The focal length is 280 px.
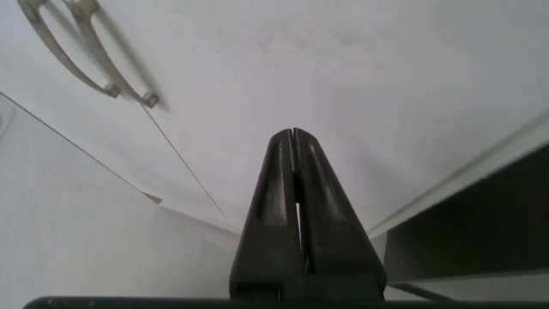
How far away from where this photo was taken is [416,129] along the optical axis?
0.740 ft

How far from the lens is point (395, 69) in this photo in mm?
186

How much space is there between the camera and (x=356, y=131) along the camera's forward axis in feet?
0.825

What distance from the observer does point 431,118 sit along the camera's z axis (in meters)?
0.211

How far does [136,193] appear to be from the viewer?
2.857 ft

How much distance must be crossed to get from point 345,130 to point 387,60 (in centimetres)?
8.1

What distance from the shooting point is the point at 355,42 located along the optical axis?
0.588 feet

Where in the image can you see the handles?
[97,49]

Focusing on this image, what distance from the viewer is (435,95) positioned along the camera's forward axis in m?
0.193

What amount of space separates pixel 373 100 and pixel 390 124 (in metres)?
0.031

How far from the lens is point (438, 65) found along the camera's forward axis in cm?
17.3

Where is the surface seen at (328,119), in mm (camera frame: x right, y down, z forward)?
(49, -29, 246)

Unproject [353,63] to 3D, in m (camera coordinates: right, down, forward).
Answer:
(0.056, -0.062, 0.193)

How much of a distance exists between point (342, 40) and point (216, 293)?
0.732m
